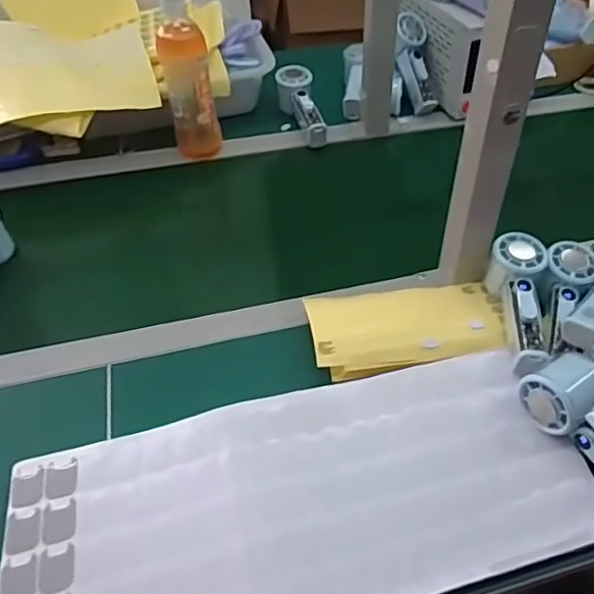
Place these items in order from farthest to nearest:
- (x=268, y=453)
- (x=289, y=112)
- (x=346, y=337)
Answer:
(x=289, y=112) → (x=346, y=337) → (x=268, y=453)

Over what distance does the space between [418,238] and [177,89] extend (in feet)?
1.545

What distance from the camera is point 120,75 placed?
81.1 centimetres

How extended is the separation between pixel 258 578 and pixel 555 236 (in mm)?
1046

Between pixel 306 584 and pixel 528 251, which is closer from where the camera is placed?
pixel 306 584

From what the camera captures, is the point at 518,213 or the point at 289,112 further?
the point at 518,213

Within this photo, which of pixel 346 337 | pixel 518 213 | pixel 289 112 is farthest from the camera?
pixel 518 213

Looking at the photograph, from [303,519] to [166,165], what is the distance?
58.7 centimetres

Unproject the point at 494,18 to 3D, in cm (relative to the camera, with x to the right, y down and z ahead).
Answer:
(15.9, -22.4, 44.2)

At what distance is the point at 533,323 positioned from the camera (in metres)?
0.547

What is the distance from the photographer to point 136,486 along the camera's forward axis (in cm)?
49.5

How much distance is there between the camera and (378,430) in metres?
0.522

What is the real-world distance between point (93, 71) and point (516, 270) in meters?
0.631

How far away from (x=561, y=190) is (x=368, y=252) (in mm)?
460

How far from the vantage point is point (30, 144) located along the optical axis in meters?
0.829

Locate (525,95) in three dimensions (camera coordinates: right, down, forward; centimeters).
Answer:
(19.8, -17.5, 47.7)

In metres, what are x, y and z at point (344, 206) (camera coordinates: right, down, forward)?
(0.086, -0.160, 1.003)

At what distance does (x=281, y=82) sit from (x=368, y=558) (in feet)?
2.250

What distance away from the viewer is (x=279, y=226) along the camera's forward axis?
1.041 metres

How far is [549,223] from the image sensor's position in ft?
3.958

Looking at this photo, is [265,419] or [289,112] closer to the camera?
[265,419]

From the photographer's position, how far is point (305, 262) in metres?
1.061

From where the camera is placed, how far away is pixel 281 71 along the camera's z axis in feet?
2.896
